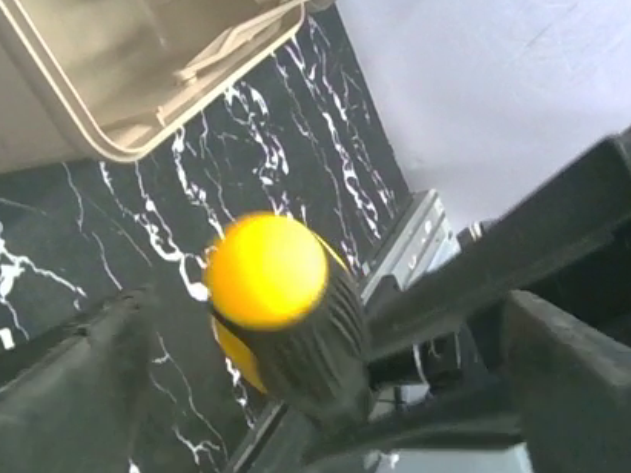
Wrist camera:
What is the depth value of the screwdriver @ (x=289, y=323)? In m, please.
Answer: 0.112
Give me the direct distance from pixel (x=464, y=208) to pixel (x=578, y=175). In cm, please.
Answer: 68.9
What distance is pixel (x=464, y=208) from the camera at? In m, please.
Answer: 0.850
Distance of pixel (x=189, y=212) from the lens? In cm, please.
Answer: 46.7
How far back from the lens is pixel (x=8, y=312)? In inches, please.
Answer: 13.4
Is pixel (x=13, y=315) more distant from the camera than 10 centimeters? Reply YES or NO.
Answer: YES
